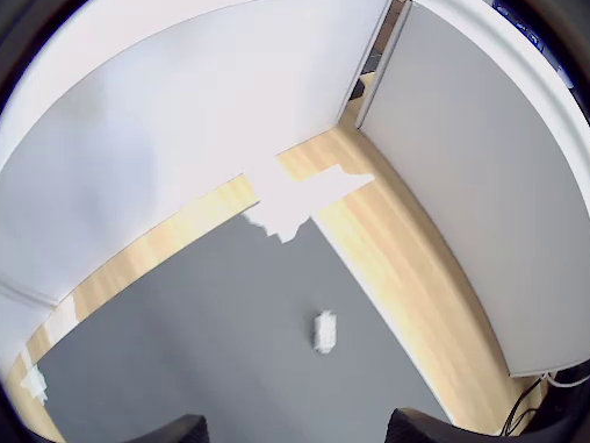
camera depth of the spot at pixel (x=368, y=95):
28.4 cm
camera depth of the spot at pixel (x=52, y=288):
19.7 cm
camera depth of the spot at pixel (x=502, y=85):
14.0 cm
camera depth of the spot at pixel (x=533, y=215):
16.9 cm
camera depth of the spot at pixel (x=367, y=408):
22.4 cm
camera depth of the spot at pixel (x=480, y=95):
16.8 cm
